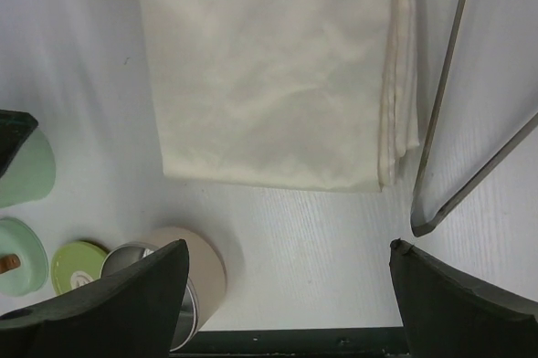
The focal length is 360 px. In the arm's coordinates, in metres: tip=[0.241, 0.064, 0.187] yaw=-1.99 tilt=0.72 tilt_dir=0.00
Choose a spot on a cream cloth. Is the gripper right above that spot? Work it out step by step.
Cream cloth: at (275, 78)
Spot straight below the gripper: (352, 182)
Gap right in the picture ≈ -0.068 m
Gap up in the picture ≈ 0.082 m
Picture right, in the arm's axes = (cos(yaw), sin(yaw)) = (cos(-1.99), sin(-1.99)) = (-0.407, -0.913)
Picture up, in the arm's axes = (-sin(yaw), cos(yaw)) = (0.913, -0.407)
Move = gap right × picture right + gap up × picture up = -0.068 × (-0.407, -0.913) + 0.082 × (0.913, -0.407) = (0.103, 0.029) m
Goal = tip + move = (0.241, 0.064) + (0.103, 0.029) = (0.344, 0.093) m
Length of the move = √(0.103² + 0.029²) = 0.107 m
Lined up (within 0.02 m)? 0.107 ≥ 0.02, so no
